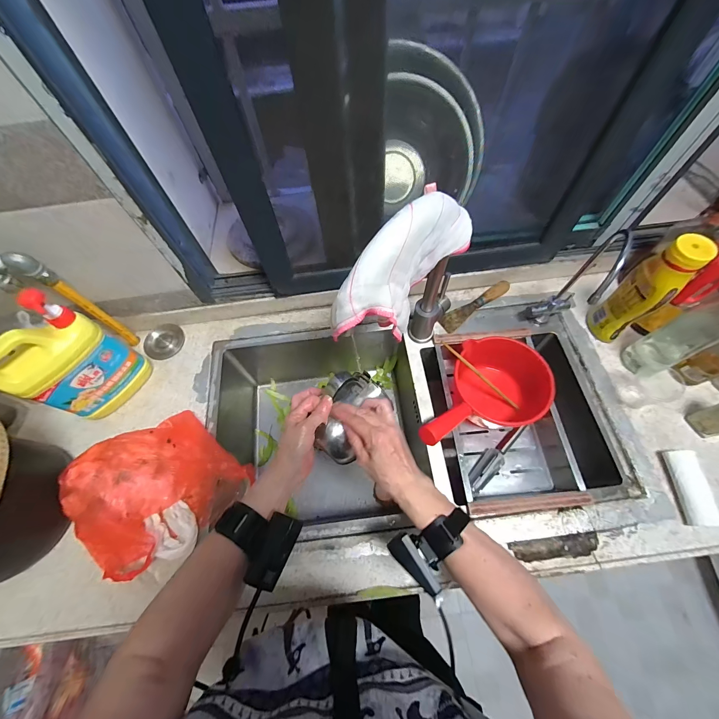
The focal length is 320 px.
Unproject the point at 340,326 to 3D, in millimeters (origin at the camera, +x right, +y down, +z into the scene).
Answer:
(-21, -37, 354)

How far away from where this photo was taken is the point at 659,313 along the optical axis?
24.75 inches

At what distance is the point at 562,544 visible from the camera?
511mm

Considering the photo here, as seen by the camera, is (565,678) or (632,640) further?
(632,640)

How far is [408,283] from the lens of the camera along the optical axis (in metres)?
0.379

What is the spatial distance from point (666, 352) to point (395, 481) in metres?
0.576

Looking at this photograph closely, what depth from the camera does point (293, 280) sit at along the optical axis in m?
0.623

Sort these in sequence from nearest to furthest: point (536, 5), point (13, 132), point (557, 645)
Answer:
1. point (557, 645)
2. point (13, 132)
3. point (536, 5)

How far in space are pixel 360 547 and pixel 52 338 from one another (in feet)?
1.886

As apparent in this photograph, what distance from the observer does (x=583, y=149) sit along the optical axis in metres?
0.490

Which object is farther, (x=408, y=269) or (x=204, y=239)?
(x=204, y=239)

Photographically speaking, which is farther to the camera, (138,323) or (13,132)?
(138,323)

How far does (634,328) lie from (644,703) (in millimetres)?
1320

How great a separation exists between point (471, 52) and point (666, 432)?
83.7 cm

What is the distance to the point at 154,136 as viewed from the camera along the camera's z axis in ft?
1.844

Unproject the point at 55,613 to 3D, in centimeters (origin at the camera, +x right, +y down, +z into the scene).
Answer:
(-47.9, 40.1, 50.1)

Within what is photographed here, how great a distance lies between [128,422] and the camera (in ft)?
2.060

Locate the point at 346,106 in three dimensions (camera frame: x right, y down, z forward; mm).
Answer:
(-17, -325, 409)

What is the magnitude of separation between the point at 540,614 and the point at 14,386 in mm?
715

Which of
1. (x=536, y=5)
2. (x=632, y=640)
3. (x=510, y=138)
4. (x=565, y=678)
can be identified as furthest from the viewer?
(x=632, y=640)

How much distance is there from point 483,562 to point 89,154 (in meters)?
0.660

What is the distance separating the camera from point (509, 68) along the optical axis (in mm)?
667

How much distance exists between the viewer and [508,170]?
0.799m
